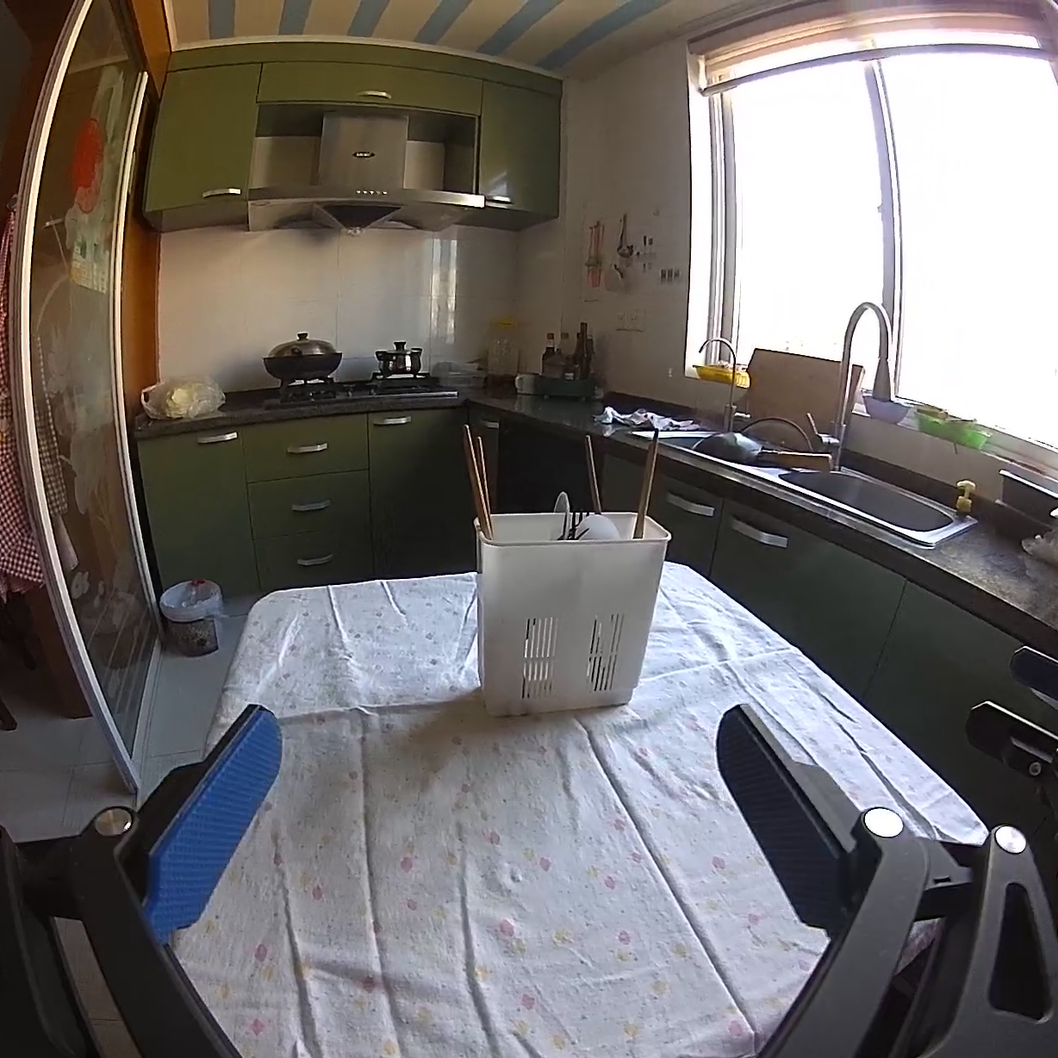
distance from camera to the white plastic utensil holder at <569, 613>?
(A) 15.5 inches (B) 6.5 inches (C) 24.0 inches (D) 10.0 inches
(A)
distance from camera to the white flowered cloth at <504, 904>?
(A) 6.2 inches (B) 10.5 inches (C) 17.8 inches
(B)
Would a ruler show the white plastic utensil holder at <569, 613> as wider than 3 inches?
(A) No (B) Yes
(B)
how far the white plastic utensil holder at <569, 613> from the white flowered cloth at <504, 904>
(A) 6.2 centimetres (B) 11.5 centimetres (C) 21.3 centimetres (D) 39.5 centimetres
(C)
